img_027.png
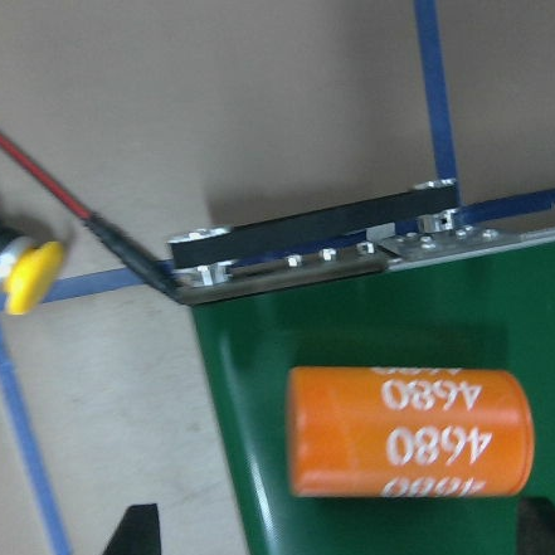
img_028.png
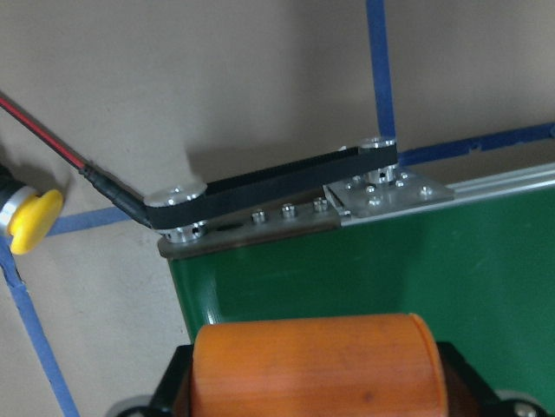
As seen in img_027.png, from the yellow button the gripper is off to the right.
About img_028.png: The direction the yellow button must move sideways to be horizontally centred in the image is right.
